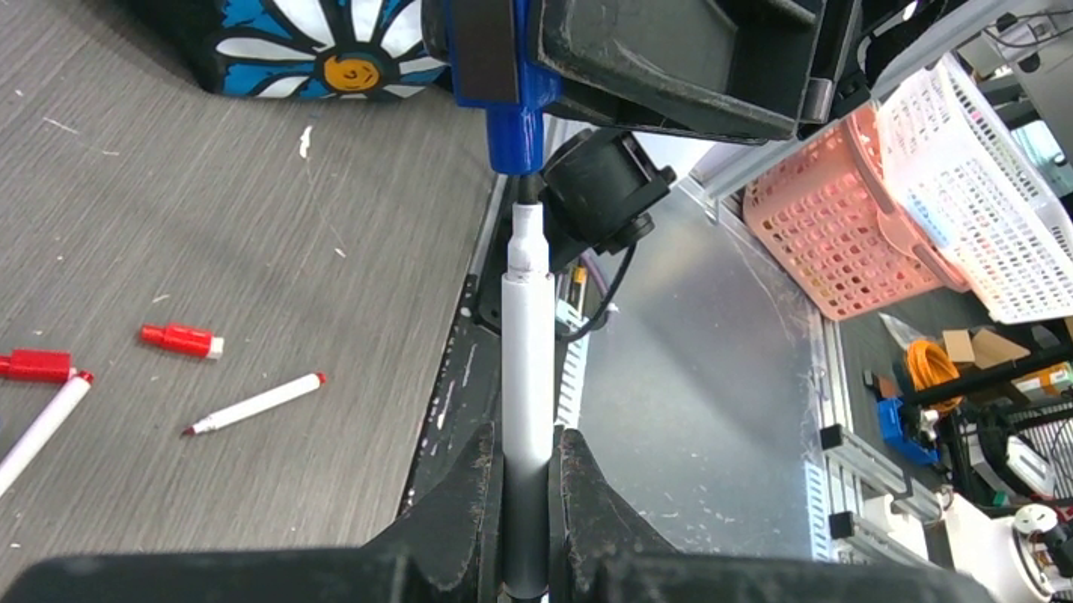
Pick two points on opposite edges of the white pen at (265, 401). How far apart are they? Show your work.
Actual span ≈ 8.4 cm
Endpoints: (185, 434), (324, 377)
Span in pixels = sqrt((324 - 185)^2 + (434 - 377)^2) = 150 px
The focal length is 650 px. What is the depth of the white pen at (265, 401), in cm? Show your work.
Depth = focal length * actual span / span in pixels = 650 * 8.4 / 150 = 36.4 cm
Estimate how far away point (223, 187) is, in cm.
41.6
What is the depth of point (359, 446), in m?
0.41
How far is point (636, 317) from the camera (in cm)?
64.9
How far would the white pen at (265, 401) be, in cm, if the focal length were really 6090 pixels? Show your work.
Depth = focal length * actual span / span in pixels = 6090 * 8.4 / 150 = 341.0 cm
